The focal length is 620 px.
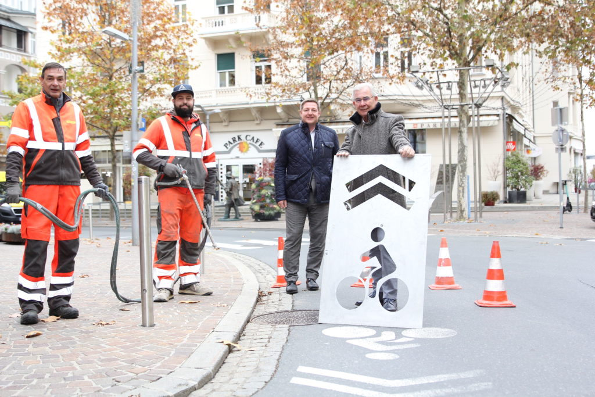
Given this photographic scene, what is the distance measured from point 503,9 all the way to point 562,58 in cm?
366

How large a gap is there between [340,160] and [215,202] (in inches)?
1139

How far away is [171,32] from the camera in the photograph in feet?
84.9

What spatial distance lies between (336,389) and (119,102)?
72.9ft

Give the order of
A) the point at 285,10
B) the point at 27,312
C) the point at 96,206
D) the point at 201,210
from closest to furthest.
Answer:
the point at 27,312, the point at 201,210, the point at 285,10, the point at 96,206

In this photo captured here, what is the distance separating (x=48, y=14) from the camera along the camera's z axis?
1002 inches

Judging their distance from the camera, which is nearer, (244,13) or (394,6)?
(394,6)

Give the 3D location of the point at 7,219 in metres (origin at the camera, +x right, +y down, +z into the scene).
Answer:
(-8.18, 0.59, 17.59)

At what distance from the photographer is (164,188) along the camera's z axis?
19.4ft

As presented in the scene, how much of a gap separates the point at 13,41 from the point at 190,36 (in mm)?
25537

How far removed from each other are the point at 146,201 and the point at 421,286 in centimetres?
219

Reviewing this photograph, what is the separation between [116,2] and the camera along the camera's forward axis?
84.0ft

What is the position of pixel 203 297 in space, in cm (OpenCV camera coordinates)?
(-94, 99, 625)

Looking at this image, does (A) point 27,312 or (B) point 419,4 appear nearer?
(A) point 27,312

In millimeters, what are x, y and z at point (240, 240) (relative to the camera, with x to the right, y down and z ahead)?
(-1413, 1033, 15391)

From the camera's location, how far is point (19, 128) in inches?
192

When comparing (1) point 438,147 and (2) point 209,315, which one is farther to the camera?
(1) point 438,147

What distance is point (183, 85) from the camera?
6082 millimetres

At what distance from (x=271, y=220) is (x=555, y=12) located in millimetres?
12374

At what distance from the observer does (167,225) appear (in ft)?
19.4

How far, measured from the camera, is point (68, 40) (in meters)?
24.6

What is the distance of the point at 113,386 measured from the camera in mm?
3309

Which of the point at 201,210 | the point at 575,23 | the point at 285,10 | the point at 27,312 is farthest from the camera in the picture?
the point at 285,10
